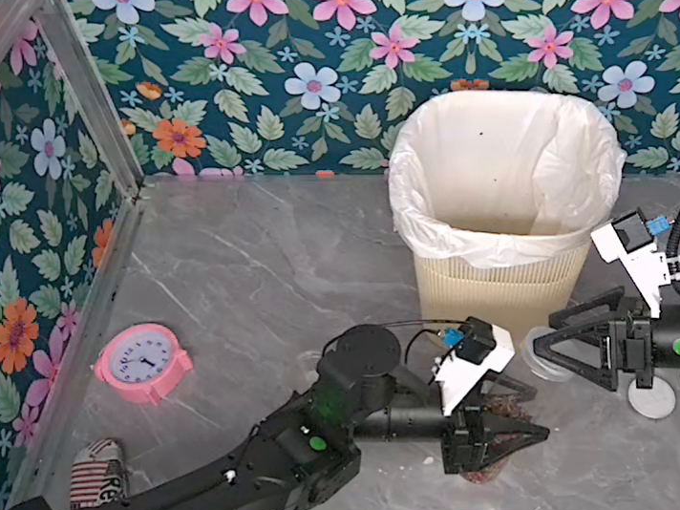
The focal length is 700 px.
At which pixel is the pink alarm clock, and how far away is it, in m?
(142, 363), 0.973 m
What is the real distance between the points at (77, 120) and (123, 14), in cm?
20.1
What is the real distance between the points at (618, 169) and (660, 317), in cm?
28.2
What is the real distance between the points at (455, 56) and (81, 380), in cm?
72.6
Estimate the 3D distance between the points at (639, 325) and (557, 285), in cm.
31.0
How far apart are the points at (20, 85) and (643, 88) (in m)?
0.92
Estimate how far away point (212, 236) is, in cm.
115.1
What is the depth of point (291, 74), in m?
1.10
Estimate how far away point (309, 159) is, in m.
1.23
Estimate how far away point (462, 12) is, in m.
1.02
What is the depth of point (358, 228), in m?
1.16
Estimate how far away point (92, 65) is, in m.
1.08
